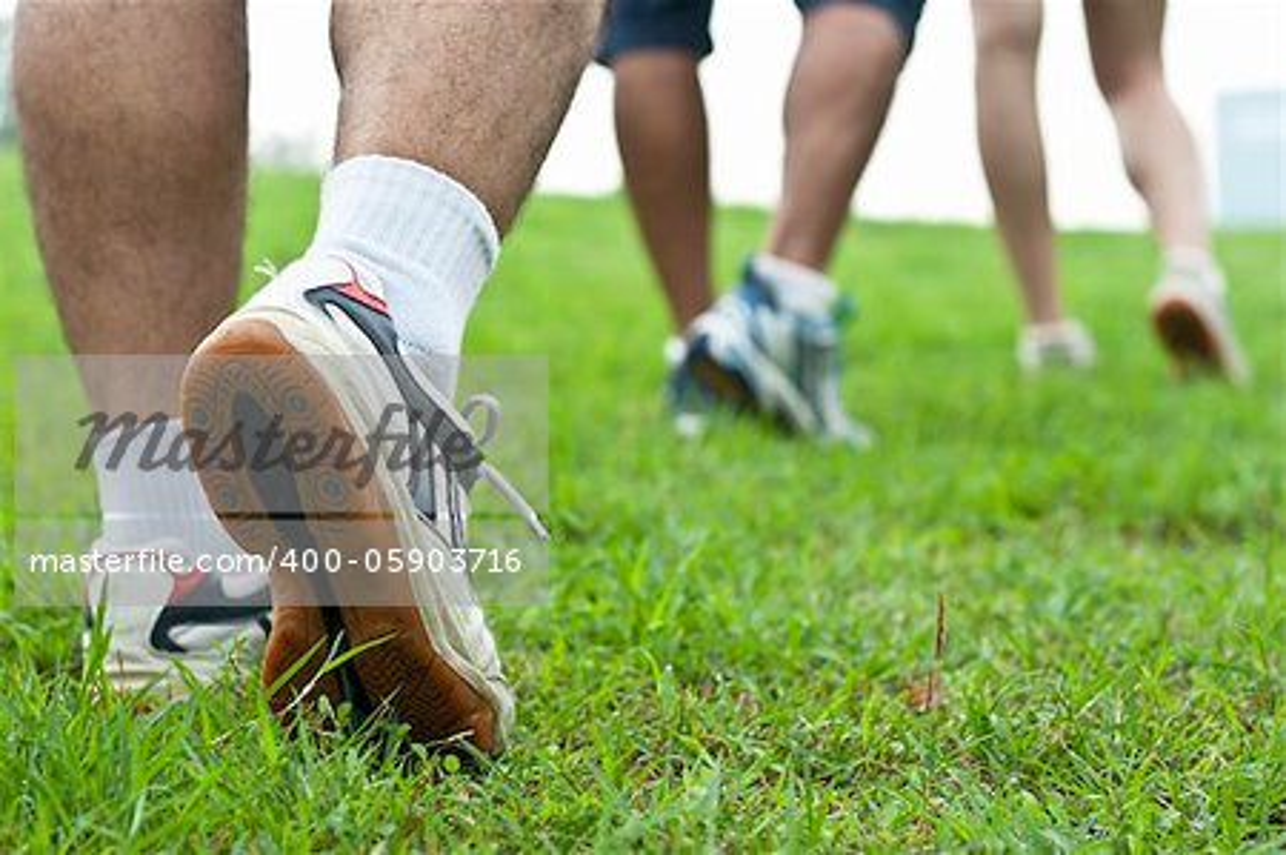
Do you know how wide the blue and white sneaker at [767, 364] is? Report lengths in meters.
0.12
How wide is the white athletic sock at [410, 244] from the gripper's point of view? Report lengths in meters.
0.07
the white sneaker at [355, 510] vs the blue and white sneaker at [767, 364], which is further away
blue and white sneaker
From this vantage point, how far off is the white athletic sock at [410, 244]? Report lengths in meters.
1.46
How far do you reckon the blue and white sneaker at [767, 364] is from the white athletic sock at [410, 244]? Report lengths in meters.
1.47
